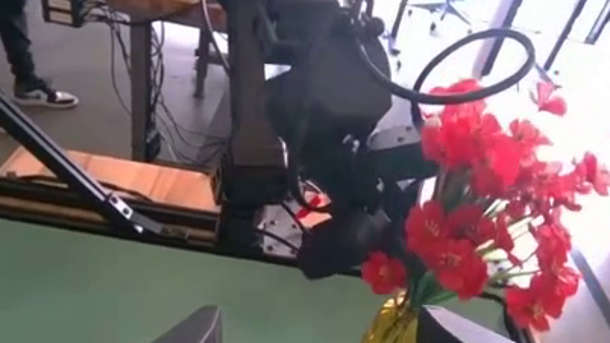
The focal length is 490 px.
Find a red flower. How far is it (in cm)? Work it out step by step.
Pixel: (384, 272)
Opposite edges: (383, 254), (383, 293)
Span in pixels = 293 - 254 = 39 px
Real span: about 3.5 cm
Distance from the camera = focal length * real span / span in pixels = 490 * 3.5 / 39 = 44.0 cm
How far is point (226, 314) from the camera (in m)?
0.58
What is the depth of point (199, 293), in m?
0.59
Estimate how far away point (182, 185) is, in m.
0.74
